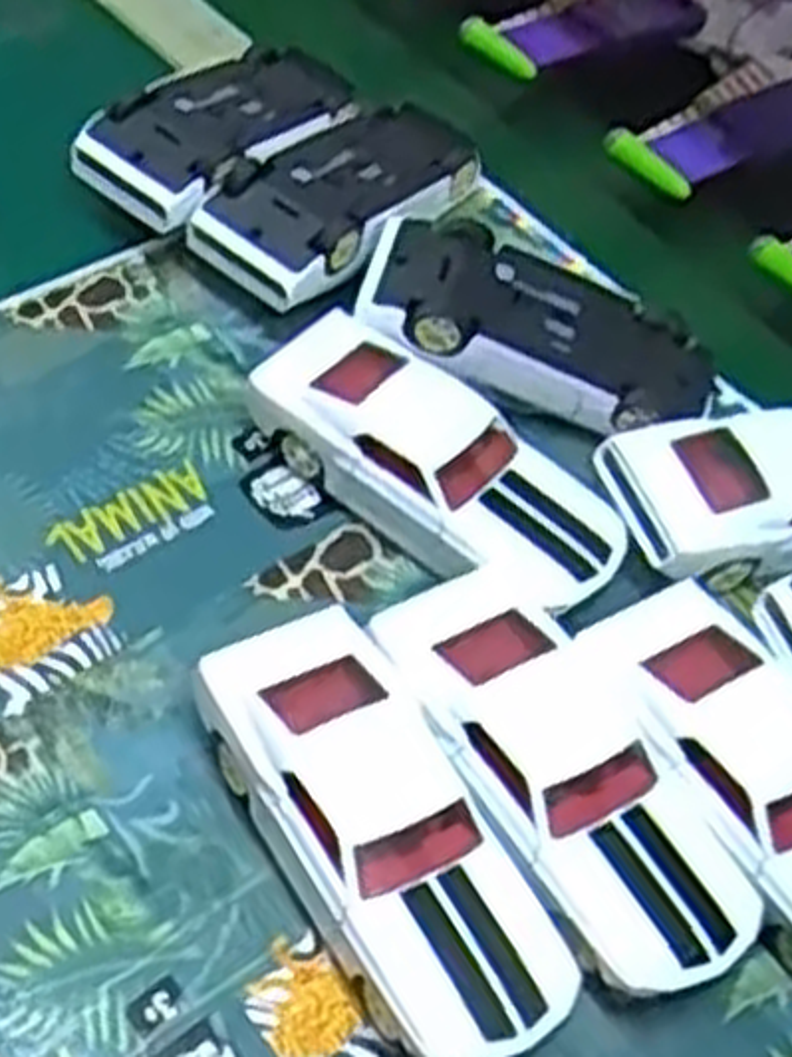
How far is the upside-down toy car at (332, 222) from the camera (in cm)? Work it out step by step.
Endpoints: (221, 274), (449, 122)
Actual size ≈ 10.4 cm
Size in pixels = √((449 - 221)² + (274 - 122)²) = 274 px
Focal length ≈ 1480 px
Depth = focal length · actual size / size in pixels = 1480 · 10.4 / 274 = 56.2 cm
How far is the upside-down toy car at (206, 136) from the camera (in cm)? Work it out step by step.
Endpoints: (101, 196), (312, 56)
Actual size ≈ 9.9 cm
Size in pixels = √((312 - 101)² + (196 - 56)²) = 253 px
Depth = focal length · actual size / size in pixels = 1480 · 9.9 / 253 = 57.9 cm
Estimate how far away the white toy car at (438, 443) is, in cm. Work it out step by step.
Endpoints: (275, 349), (599, 591)
Actual size ≈ 13.2 cm
Size in pixels = √((599 - 275)² + (591 - 349)²) = 404 px
Depth = focal length · actual size / size in pixels = 1480 · 13.2 / 404 = 48.4 cm
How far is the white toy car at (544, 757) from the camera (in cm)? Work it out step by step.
Endpoints: (442, 584), (708, 983)
Actual size ≈ 13.6 cm
Size in pixels = √((708 - 442)² + (983 - 584)²) = 480 px
Depth = focal length · actual size / size in pixels = 1480 · 13.6 / 480 = 41.9 cm
